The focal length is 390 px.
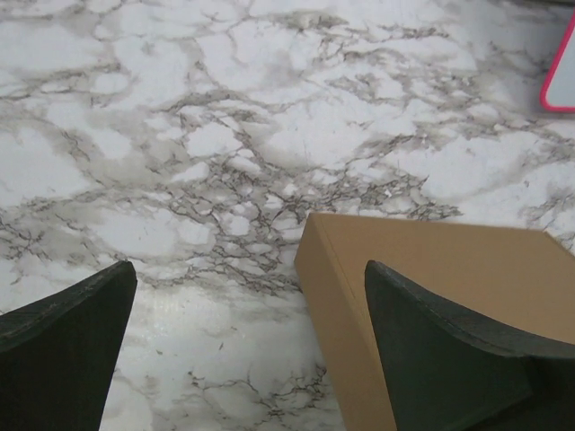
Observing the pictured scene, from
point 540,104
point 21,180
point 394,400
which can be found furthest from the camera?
point 540,104

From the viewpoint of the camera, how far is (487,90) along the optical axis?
51.8 centimetres

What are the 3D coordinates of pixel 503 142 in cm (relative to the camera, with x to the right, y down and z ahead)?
(26.8, -9.1, 49.7)

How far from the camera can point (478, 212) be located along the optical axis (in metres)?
0.458

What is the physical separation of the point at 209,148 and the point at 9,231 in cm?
20.5

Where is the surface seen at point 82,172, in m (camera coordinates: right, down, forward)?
(-0.203, -0.042, 0.374)

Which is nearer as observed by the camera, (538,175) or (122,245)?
(122,245)

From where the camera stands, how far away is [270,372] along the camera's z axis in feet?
1.174

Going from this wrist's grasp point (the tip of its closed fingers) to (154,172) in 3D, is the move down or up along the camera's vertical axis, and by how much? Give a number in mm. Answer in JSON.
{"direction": "up", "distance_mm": 64}

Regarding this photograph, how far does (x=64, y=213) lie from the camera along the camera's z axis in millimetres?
358

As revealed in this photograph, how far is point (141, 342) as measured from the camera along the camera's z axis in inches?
13.42

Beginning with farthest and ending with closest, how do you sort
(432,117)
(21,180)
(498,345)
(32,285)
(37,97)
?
(432,117), (37,97), (21,180), (32,285), (498,345)

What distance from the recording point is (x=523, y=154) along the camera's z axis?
1.634 ft

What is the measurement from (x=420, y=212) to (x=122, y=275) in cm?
37.3

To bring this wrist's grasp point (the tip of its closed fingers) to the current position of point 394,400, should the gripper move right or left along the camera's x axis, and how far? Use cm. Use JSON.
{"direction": "right", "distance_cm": 4.7}

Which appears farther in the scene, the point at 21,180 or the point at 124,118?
the point at 124,118

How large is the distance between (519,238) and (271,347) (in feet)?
0.808

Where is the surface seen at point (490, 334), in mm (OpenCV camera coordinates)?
(41, 24, 80)

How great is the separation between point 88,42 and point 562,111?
1.964ft

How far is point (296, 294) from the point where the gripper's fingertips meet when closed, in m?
0.244

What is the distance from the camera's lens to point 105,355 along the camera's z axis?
0.385 feet

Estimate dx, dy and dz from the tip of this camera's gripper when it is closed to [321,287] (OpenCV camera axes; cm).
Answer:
(4.1, 3.7, 16.3)

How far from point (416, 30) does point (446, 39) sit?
0.044 m

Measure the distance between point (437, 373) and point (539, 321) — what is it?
0.248 metres

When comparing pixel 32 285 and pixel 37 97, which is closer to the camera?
pixel 32 285

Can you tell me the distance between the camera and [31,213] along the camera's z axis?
35.2 centimetres

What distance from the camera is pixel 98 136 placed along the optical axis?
38.8 cm
